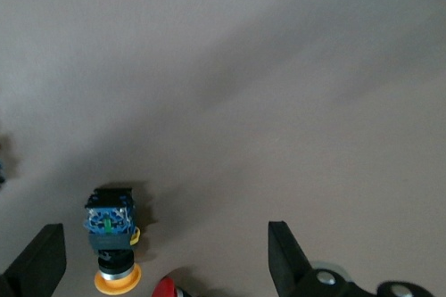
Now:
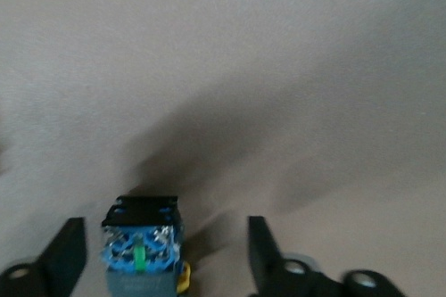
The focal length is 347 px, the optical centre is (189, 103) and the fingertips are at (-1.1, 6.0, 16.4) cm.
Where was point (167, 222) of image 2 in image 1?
[123, 205]
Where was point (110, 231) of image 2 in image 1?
[89, 210]
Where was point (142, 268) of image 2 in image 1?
[109, 231]
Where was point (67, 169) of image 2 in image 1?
[61, 172]
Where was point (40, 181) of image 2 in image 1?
[44, 179]
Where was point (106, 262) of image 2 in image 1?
[88, 228]
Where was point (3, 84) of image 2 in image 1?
[18, 121]
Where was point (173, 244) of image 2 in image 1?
[127, 218]
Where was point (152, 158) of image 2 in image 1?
[114, 164]
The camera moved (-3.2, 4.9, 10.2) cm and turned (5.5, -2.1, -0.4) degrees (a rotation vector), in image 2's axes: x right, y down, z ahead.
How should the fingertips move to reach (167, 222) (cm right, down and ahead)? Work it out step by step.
In image 1: (123, 205)
Lens distortion: small
Corrected for the turn = (123, 205) rotated by (-5.5, 2.1, 0.4) degrees = (133, 241)
Parallax in x = 133 − 167 = -34 px
Pixels from centre = 133 − 189 = -56 px
Depth = (focal length × move right − pixels from centre × move ahead) / parallax = (347 × (-3.2) − (-56) × 10.2) / (-34) = (-1110.4 − (-571.2)) / (-34) = -539.2 / (-34) = 15.9 cm
Right of the camera = (x − centre x) × depth / focal length = (167 − 189) × 15.9 / 347 = -1.0 cm
Down from the camera = (y − centre y) × depth / focal length = (222 − 103) × 15.9 / 347 = 5.5 cm
From the fingertips = (right, down, depth) − fingertips = (-1.0, 5.5, 15.9) − (-1.1, 6.0, 16.4) = (0.1, -0.5, -0.5) cm
Between the fingers? yes
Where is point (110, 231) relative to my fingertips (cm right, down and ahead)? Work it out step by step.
In image 1: (89, 210)
Lens distortion: small
Corrected for the turn = (89, 210) rotated by (-5.5, 2.1, 0.4) degrees = (99, 246)
Parallax in y = 246 − 231 = 15 px
Pixels from centre = 246 − 103 = 143 px
Depth = (focal length × move down − pixels from centre × move ahead) / parallax = (347 × 4.9 − 143 × 10.2) / 15 = (1700.3 − 1458.6) / 15 = 241.7 / 15 = 16.1 cm
Right of the camera = (x − centre x) × depth / focal length = (110 − 189) × 16.1 / 347 = -3.7 cm
Down from the camera = (y − centre y) × depth / focal length = (231 − 103) × 16.1 / 347 = 5.9 cm
From the fingertips = (right, down, depth) − fingertips = (-3.7, 5.9, 16.1) − (-1.1, 6.0, 16.4) = (-2.6, -0.1, -0.3) cm
Between the fingers? maybe
